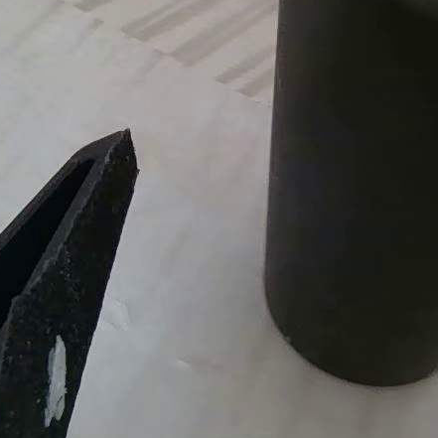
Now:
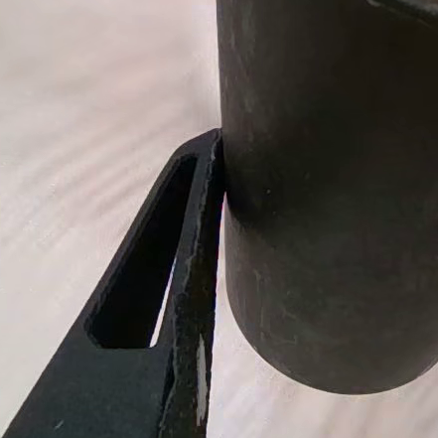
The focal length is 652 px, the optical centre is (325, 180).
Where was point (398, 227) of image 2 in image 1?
on the gripper
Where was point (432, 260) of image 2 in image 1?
on the gripper
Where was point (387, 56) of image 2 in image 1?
on the gripper
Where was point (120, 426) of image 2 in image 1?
on the gripper
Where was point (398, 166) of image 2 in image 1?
on the gripper
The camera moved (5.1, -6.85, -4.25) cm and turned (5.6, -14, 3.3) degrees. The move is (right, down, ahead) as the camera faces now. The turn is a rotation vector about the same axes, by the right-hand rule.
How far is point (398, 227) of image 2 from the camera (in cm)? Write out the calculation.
In image 1: it moves with the camera, so can't triangulate
Depth by eye ≈ 10.6 cm
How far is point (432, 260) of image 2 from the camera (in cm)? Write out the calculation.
In image 1: it moves with the camera, so can't triangulate
Depth by eye ≈ 11.3 cm
